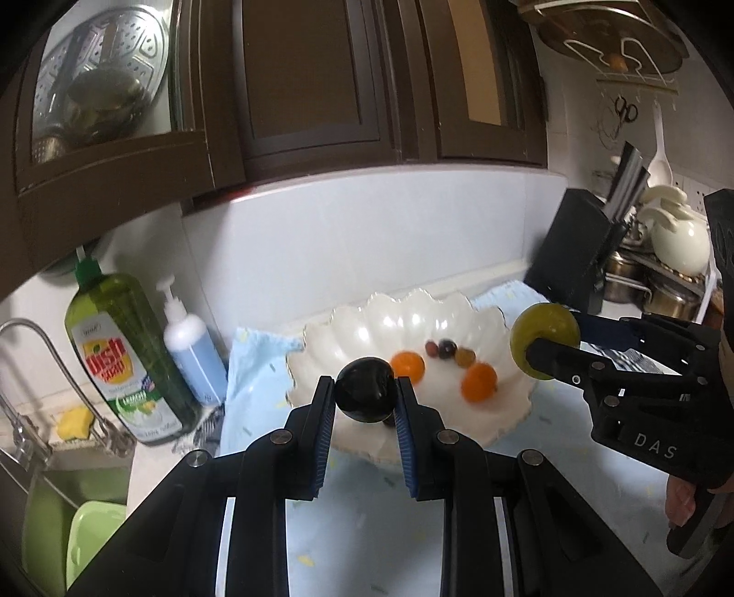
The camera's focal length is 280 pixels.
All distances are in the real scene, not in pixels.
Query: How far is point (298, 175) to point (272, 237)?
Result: 105 millimetres
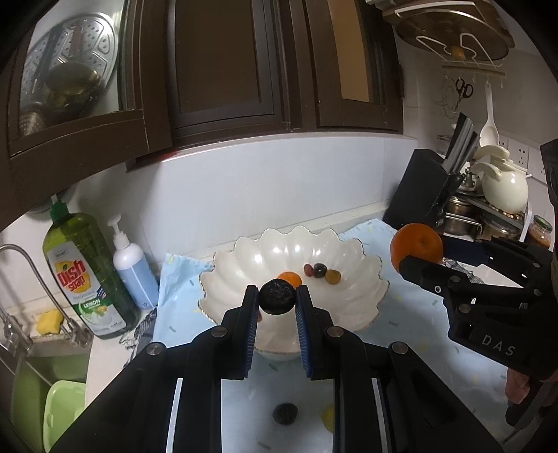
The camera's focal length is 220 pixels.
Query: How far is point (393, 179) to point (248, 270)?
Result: 477 millimetres
